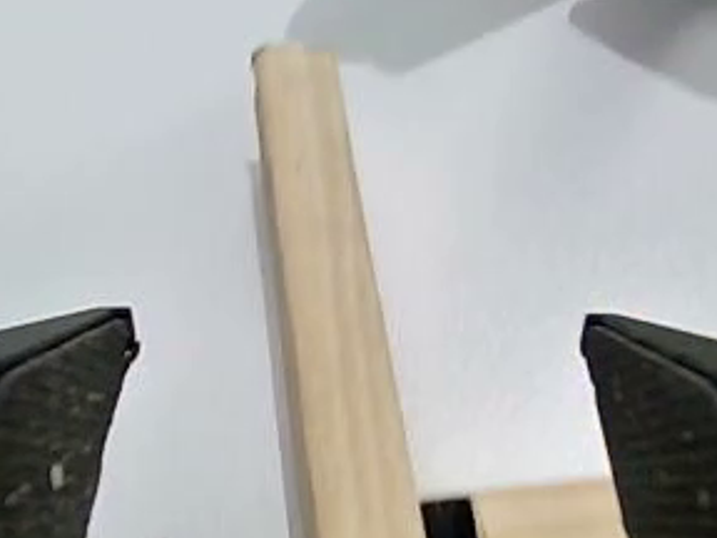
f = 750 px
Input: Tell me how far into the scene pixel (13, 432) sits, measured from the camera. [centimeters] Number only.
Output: 6.9
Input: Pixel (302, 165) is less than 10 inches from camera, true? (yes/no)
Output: Yes
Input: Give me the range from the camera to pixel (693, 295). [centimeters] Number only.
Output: 18.2
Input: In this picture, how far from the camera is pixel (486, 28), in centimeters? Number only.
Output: 22.7
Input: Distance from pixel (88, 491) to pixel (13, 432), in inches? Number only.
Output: 0.8
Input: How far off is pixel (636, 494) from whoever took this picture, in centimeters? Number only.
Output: 8.7
